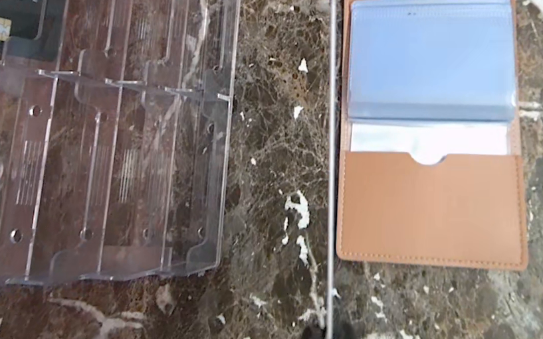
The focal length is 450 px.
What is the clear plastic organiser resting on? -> It is resting on a dark brown stone surface.
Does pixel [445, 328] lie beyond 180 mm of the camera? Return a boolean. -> True
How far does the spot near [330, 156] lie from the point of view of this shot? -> Approx. 278 mm
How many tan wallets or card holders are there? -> Just one.
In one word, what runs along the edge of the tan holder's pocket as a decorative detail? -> Stitching
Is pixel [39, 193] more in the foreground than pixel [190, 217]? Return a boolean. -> True
